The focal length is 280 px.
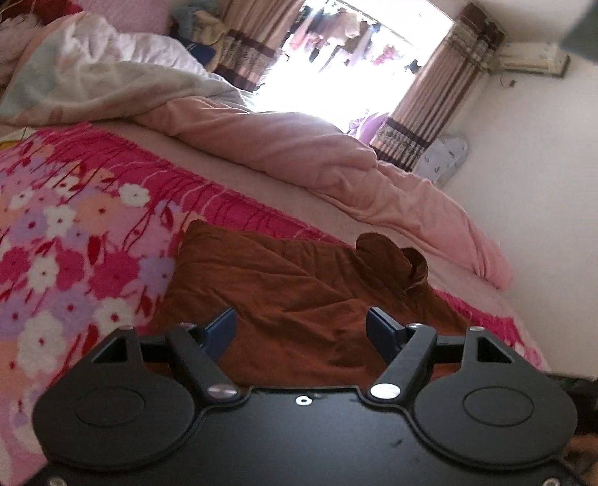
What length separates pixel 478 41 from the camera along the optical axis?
1.780 meters

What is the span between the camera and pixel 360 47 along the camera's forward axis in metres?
2.354

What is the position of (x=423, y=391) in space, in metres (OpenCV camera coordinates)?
(0.029, 0.036, 0.058)

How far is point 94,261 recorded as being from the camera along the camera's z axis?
22.0 cm

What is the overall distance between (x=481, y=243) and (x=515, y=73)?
2233 mm

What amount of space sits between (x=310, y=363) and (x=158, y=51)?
1.511 meters

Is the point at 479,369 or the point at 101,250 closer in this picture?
the point at 479,369

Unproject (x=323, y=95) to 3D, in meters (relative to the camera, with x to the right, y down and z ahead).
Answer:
(0.186, -1.600, 2.715)

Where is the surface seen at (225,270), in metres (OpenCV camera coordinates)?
(-0.077, 0.025, 0.258)

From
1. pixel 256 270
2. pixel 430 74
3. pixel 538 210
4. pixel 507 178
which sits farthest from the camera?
pixel 430 74

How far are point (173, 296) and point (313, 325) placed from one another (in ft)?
0.433

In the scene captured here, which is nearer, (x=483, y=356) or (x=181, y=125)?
(x=483, y=356)

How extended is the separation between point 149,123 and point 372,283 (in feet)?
1.979

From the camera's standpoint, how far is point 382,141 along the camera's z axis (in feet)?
7.691

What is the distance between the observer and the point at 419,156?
2378 millimetres

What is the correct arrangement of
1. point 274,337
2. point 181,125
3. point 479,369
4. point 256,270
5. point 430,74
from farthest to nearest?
point 430,74, point 181,125, point 256,270, point 274,337, point 479,369

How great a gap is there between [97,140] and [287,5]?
2.119 meters

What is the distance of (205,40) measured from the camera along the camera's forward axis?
5.520ft

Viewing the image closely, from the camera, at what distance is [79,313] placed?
172 millimetres

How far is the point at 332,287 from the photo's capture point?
34.6cm

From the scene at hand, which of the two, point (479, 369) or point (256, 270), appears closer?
point (479, 369)

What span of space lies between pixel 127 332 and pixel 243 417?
0.060 metres

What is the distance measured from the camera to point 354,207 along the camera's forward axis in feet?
2.431
